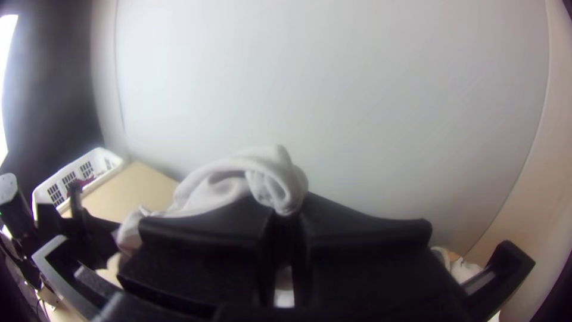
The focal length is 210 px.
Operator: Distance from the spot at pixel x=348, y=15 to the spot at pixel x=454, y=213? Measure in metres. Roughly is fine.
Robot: 0.69
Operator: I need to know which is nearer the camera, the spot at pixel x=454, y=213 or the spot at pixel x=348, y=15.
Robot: spot at pixel x=348, y=15
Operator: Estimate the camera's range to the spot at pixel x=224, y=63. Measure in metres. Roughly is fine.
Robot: 0.55
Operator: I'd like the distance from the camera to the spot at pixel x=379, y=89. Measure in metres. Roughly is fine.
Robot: 0.44
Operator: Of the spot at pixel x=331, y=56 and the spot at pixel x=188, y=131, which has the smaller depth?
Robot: spot at pixel x=331, y=56
